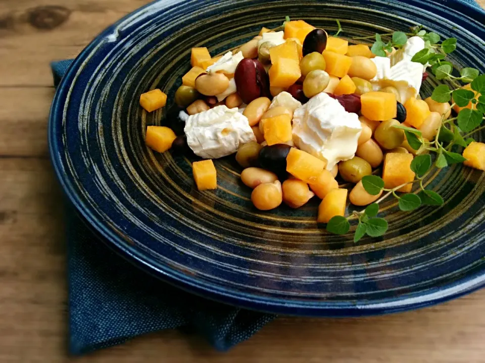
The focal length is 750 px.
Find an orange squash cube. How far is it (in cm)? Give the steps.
Pixel: (398, 171)
Edge pixels: (396, 153), (399, 191)
Size in the image = √((399 - 396)² + (191 - 153)²) = 38 px
Actual size ≈ 1.5 cm
Distance = focal length · actual size / size in the image = 750 · 1.5 / 38 = 29.6 cm
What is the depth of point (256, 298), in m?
0.243
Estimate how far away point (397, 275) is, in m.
0.255
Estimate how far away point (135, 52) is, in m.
0.340
